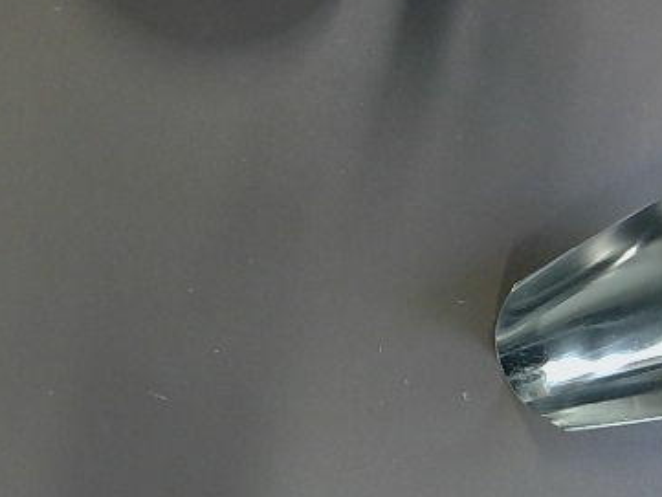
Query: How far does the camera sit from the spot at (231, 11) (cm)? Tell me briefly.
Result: Somewhere near 41.3 cm.
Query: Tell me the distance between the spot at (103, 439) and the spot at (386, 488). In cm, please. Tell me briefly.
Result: roughly 13.1 cm
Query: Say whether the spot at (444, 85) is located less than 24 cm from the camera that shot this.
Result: no
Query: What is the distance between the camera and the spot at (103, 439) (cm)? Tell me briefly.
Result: That's 38.5 cm.
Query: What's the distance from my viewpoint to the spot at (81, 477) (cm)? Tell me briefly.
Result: 38.3 cm.
